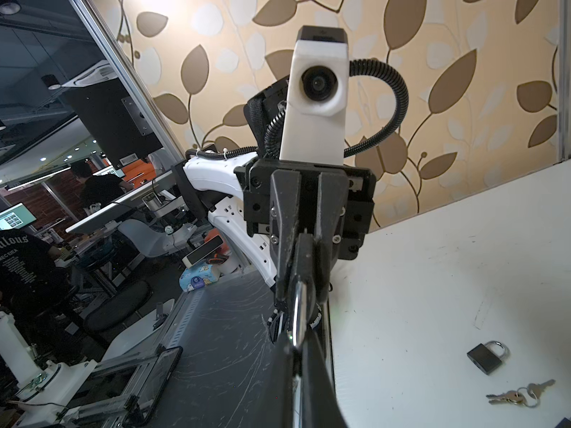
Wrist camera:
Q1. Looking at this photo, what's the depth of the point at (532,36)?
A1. 53.6 centimetres

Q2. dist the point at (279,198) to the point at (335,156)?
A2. 6.3 centimetres

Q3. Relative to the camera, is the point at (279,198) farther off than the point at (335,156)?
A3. No

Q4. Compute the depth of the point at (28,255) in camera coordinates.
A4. 211.3 centimetres

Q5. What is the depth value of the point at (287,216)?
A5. 14.3 centimetres

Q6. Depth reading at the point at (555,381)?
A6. 29.9 centimetres

